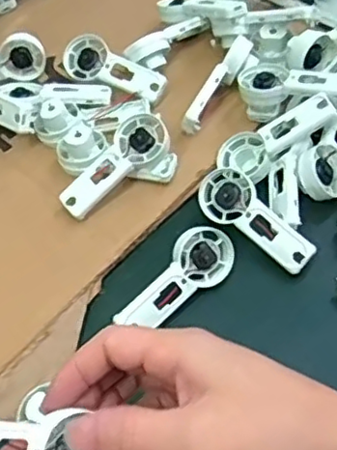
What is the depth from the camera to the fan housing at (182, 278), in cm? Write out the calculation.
Edge pixels: (220, 229), (140, 326)
True size across the view ≈ 8.5 cm
Apparent size = sqrt((220 - 140)^2 + (326 - 229)^2) = 126 px
Focal length ≈ 630 px
Distance from the camera = focal length * true size / apparent size = 630 * 8.5 / 126 = 42.5 cm
